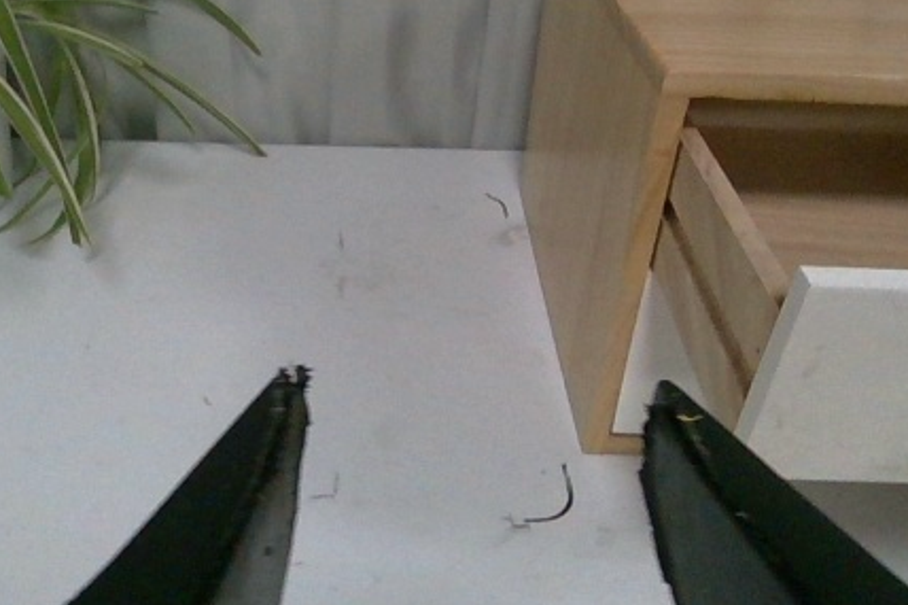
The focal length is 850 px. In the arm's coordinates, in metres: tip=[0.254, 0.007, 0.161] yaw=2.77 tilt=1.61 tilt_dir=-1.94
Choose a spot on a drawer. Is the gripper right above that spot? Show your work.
Drawer: at (832, 359)
Where the gripper would land: below the image
Gap right in the image: about 0.121 m
Gap up in the image: about 0.107 m
Image right, in the arm's axes = (cos(yaw), sin(yaw)) = (cos(2.77), sin(2.77)) = (-0.932, 0.363)
Image up, in the arm's axes = (-sin(yaw), cos(yaw)) = (-0.363, -0.932)
Move = gap right * image right + gap up * image up = 0.121 * (-0.932, 0.363) + 0.107 * (-0.363, -0.932) = (-0.152, -0.056) m
New position = tip + move = (0.254, 0.007) + (-0.152, -0.056) = (0.102, -0.049) m
Distance to move = sqrt((-0.152)^2 + (-0.056)^2) = 0.162 m
Lined up (within 0.02 m)? 0.162 >= 0.02, so no
